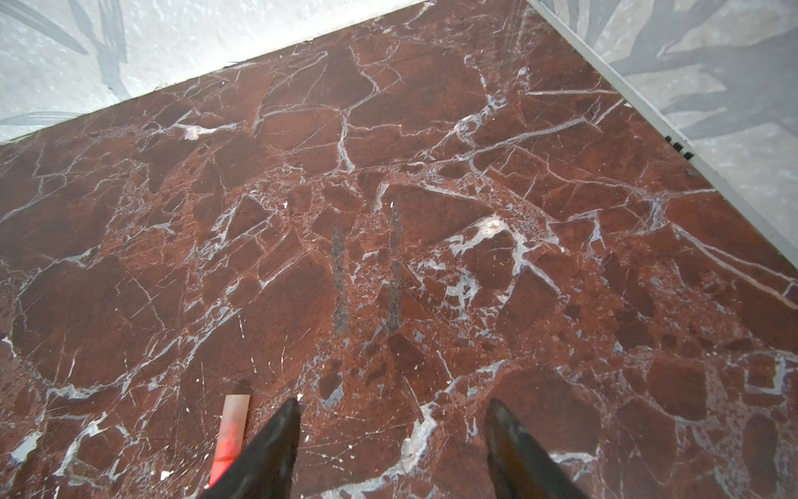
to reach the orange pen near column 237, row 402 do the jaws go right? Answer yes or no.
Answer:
no
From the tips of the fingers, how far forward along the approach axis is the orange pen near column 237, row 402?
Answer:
6.8 cm
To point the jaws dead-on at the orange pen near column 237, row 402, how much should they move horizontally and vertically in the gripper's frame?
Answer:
10.2 cm left; 8.5 cm down
